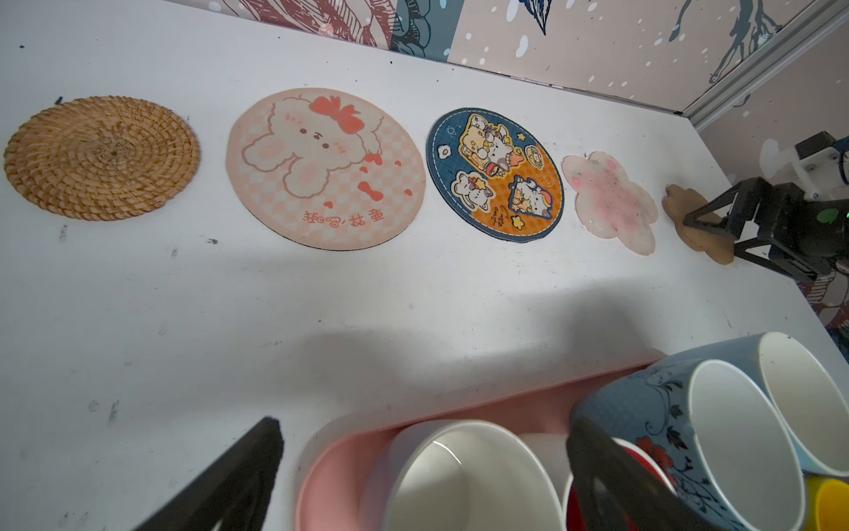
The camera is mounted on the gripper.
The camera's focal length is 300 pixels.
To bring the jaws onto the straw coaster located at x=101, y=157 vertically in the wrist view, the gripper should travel 2.0 in up.
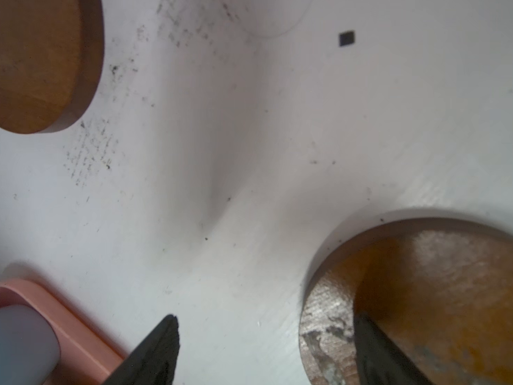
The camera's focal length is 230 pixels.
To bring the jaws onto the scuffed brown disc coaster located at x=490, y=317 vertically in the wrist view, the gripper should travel 0.4 in up.
